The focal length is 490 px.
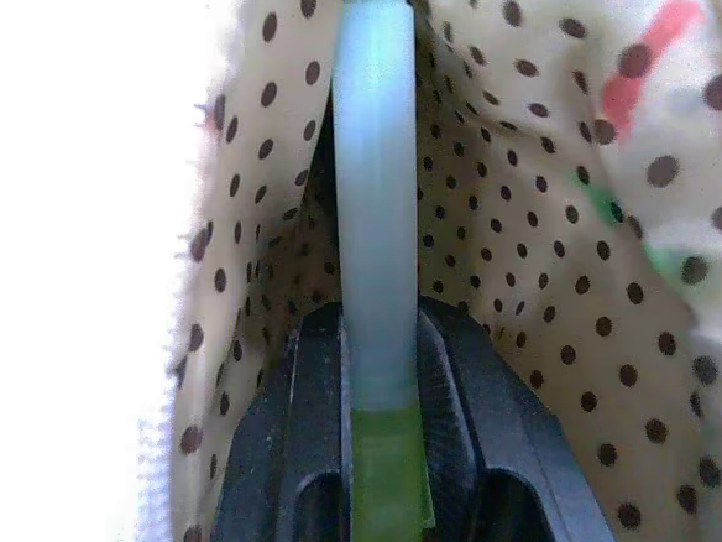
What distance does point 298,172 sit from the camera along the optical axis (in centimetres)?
9.6

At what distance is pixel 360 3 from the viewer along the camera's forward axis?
0.077 meters

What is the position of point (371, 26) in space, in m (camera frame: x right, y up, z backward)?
(0.002, 0.039, -0.078)

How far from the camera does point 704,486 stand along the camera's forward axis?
6.7 centimetres

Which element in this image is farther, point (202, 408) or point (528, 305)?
point (528, 305)

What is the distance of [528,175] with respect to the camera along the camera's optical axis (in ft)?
0.328

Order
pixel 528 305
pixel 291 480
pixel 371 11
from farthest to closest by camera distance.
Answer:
pixel 528 305 → pixel 371 11 → pixel 291 480

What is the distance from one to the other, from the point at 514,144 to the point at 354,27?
0.134 ft

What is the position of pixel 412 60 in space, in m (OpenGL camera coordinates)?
(0.008, 0.035, -0.081)

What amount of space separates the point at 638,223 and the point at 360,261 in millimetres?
43

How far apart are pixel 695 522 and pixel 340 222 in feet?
0.227

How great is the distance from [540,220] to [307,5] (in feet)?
0.202

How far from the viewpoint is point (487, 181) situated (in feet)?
0.367

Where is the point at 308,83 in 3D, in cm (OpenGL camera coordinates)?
(-0.8, 2.9, -7.4)

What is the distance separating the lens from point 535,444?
0.198 feet

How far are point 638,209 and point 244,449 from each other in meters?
0.061

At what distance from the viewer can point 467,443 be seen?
0.199ft

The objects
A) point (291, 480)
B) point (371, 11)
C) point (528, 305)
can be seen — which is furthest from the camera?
point (528, 305)

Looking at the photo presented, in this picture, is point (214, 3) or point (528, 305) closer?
point (214, 3)

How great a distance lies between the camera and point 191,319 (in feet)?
0.208

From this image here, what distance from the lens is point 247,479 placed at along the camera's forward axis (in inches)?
2.27
